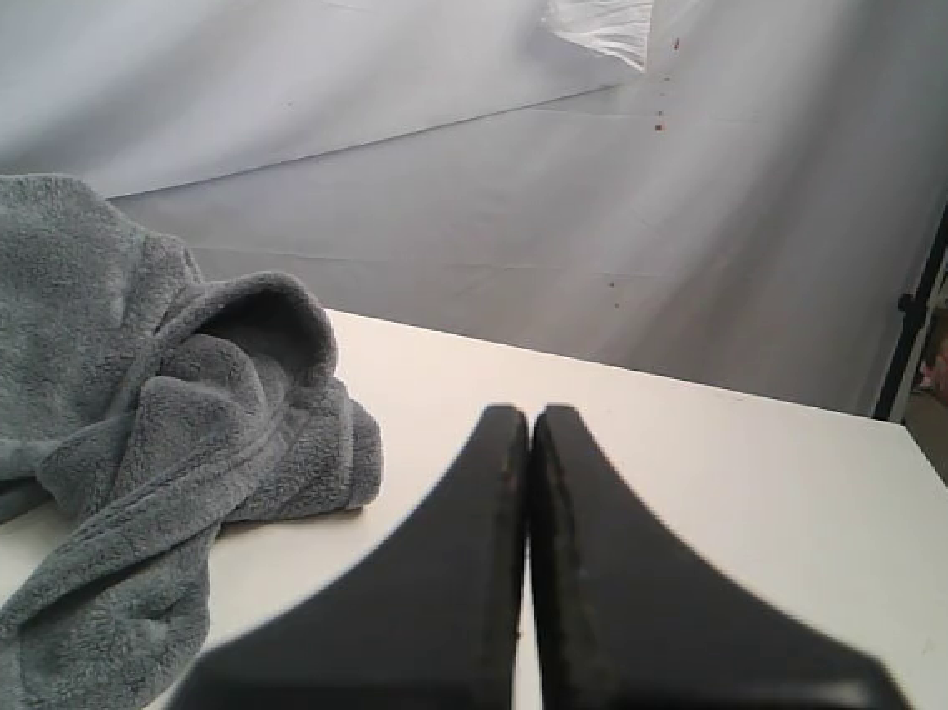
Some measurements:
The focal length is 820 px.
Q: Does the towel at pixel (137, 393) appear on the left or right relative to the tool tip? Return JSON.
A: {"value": "left"}
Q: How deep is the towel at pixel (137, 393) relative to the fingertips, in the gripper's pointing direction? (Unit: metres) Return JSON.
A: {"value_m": 0.297}
